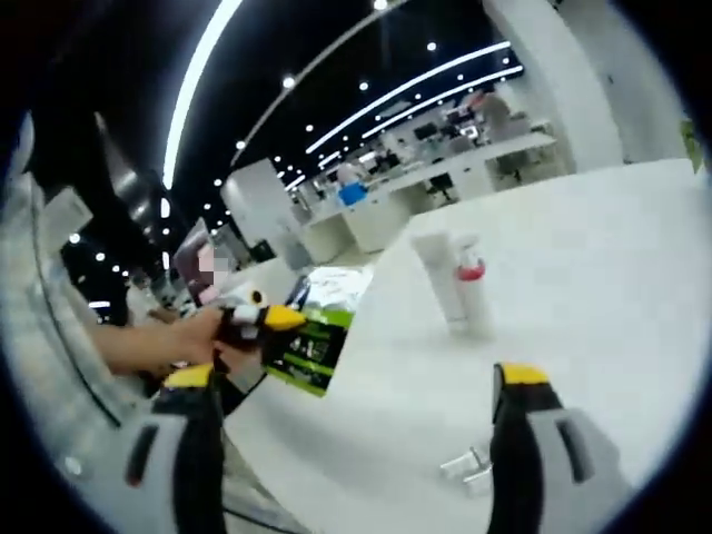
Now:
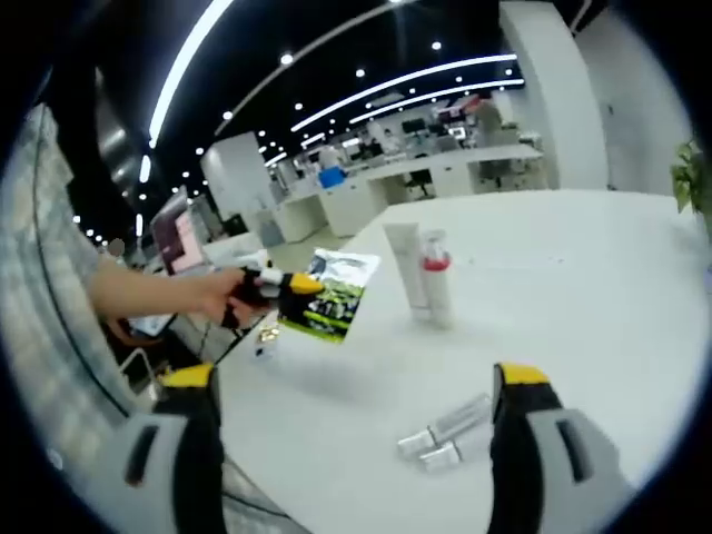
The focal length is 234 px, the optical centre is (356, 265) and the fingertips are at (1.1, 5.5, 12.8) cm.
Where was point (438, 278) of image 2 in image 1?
[475, 287]
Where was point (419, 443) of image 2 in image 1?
[463, 466]
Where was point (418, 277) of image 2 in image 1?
[453, 288]
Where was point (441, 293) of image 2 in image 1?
[478, 302]
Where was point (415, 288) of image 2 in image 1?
[451, 300]
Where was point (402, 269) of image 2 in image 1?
[434, 282]
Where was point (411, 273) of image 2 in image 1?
[445, 284]
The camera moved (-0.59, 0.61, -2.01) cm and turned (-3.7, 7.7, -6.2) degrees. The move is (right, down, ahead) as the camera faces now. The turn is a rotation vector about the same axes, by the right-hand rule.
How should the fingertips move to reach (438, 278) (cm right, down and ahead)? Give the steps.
Same point in image 1: (475, 287)
Lens distortion: small
Without the rotation = (475, 287) rotated by (3.7, -7.7, 6.2) degrees = (435, 281)
Parallax in x = 435 - 438 = -3 px, too small to triangulate
Depth by eye ≈ 32.3 cm
Right of the camera ≈ 11.9 cm
Down from the camera ≈ 1.9 cm
From the fingertips = (right, down, depth) - fingertips = (11.9, 1.9, 32.3) - (1.1, 5.5, 12.8) = (10.8, -3.6, 19.5) cm
Would closing now pinch that exact spot? no
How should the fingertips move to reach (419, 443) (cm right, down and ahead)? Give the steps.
Same point in image 1: (463, 466)
Lens distortion: too large to triangulate
Depth by eye ≈ 19.4 cm
Right of the camera ≈ 7.0 cm
Down from the camera ≈ 19.5 cm
From the fingertips = (right, down, depth) - fingertips = (7.0, 19.5, 19.4) - (1.1, 5.5, 12.8) = (5.9, 14.0, 6.6) cm
Would closing now pinch that exact spot? no
